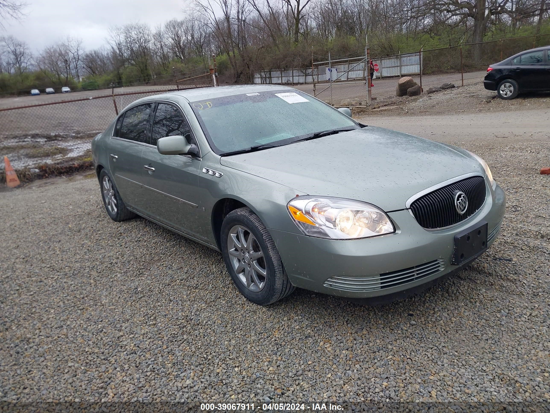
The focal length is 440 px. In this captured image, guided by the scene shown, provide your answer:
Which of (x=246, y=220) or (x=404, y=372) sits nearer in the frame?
(x=404, y=372)

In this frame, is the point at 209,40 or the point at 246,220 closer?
the point at 246,220

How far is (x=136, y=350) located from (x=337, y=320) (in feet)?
4.52

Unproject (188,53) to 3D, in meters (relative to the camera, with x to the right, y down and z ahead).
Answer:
(-11.76, -20.70, 59.25)

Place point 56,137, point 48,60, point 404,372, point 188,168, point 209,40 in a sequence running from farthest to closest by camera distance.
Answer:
point 48,60, point 209,40, point 56,137, point 188,168, point 404,372

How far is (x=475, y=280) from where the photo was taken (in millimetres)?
3336

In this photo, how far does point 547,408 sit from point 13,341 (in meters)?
3.39

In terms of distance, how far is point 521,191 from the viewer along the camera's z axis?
5.21 metres

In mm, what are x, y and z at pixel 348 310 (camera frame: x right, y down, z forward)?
(533, 747, 3150)

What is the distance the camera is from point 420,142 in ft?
12.0

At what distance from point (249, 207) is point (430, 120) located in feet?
36.0

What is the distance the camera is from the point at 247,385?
2512mm

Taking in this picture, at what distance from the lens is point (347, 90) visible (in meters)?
23.5

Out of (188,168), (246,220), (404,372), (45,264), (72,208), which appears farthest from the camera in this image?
(72,208)

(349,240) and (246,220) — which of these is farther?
(246,220)

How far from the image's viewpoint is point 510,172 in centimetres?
612

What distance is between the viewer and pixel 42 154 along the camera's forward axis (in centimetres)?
1225

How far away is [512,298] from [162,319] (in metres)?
2.53

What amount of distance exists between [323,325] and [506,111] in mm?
12060

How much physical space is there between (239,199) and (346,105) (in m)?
16.6

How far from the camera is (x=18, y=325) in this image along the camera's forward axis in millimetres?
3408

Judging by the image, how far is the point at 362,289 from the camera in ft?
8.70

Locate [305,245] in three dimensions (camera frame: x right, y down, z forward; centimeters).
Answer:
(19, 24, 272)
